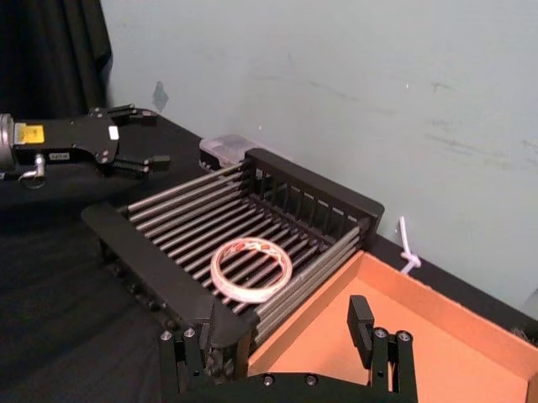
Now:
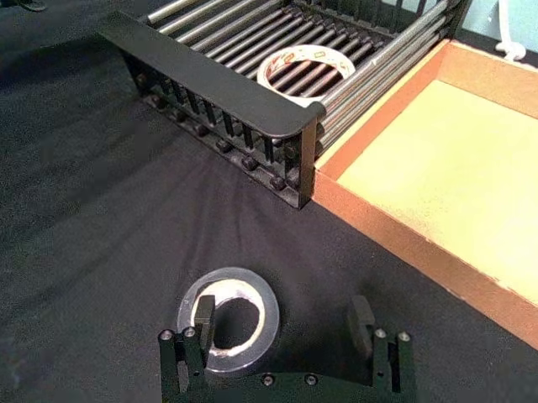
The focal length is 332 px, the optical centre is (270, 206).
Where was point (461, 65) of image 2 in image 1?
[373, 270]
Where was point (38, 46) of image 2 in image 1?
[19, 200]
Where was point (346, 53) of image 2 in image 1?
[287, 246]
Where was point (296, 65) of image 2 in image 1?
[245, 252]
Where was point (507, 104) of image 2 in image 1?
[409, 306]
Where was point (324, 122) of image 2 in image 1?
[258, 326]
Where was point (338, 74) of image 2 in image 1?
[278, 265]
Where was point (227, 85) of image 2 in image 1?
[183, 289]
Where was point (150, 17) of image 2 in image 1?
[129, 207]
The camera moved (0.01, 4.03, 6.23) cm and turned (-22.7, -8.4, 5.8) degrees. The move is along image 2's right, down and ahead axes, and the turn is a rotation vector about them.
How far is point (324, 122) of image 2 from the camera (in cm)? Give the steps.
Match in image 1: (258, 326)
Lens distortion: small
Corrected for the turn = (258, 326) rotated by (22.7, 8.4, -5.8) degrees = (312, 188)
Shift in y = 188 − 122 = 66 px
Pixels from centre = 188 − 206 = -18 px
Depth = (focal length × move down − pixels from centre × move ahead) ÷ shift = (332 × 4.03 − (-18) × 6.23) ÷ 66 = (1337.96 − (-112.14)) ÷ 66 = 1450.1 ÷ 66 = 22.0 cm
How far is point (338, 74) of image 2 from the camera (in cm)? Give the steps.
Match in image 1: (278, 265)
Lens distortion: small
Corrected for the turn = (278, 265) rotated by (22.7, 8.4, -5.8) degrees = (327, 128)
Shift in y = 128 − 74 = 54 px
Pixels from centre = 128 − 206 = -78 px
Depth = (focal length × move down − pixels from centre × move ahead) ÷ shift = (332 × 4.03 − (-78) × 6.23) ÷ 54 = (1337.96 − (-485.94)) ÷ 54 = 1823.9 ÷ 54 = 33.8 cm
